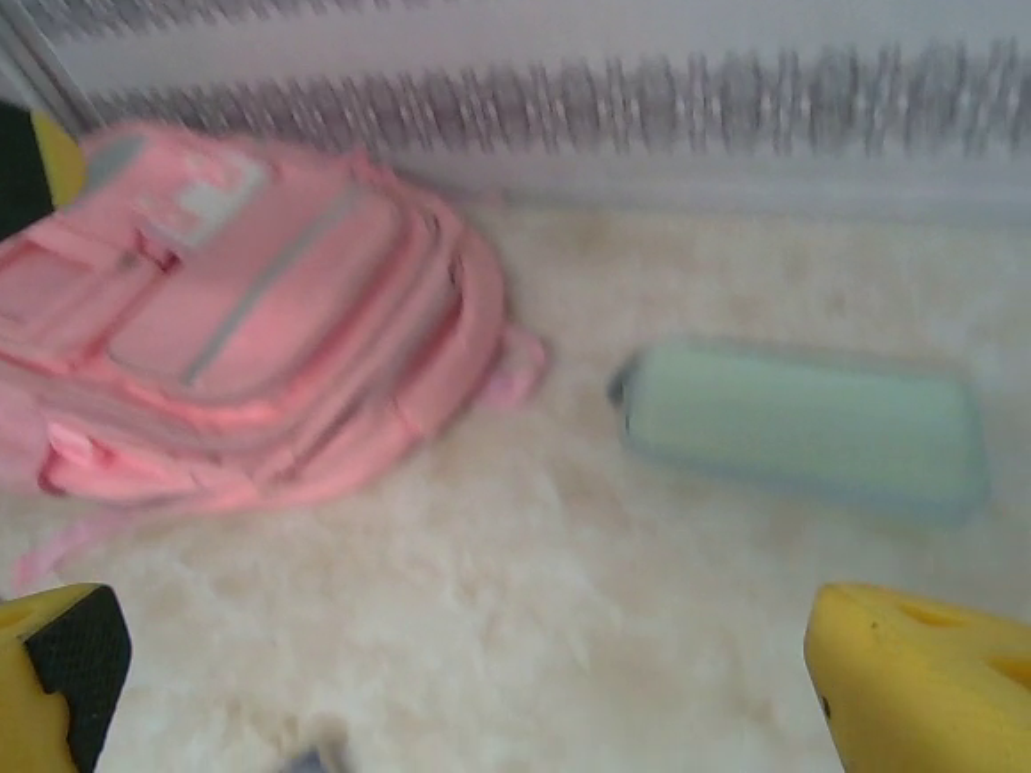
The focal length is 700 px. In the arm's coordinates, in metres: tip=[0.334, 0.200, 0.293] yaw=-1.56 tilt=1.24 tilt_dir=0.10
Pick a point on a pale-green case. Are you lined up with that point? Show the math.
Pale-green case: pixel (800, 425)
Where the gripper would land if lowered vertically: below the picture
Error right in the picture ≈ 0.132 m
Error up in the picture ≈ 0.213 m
Picture right, in the arm's axes = (cos(yaw), sin(yaw)) = (cos(-1.56), sin(-1.56)) = (0.011, -1.000)
Picture up, in the arm's axes = (-sin(yaw), cos(yaw)) = (1.000, 0.011)
Move = error right × picture right + error up × picture up = 0.132 × (0.011, -1.000) + 0.213 × (1.000, 0.011) = (0.214, -0.130) m
New position = tip + move = (0.334, 0.200) + (0.214, -0.130) = (0.548, 0.070) m
Length of the move = √(0.214² + (-0.130)²) = 0.250 m
Lined up (within 0.02 m)? 0.250 ≥ 0.02, so no
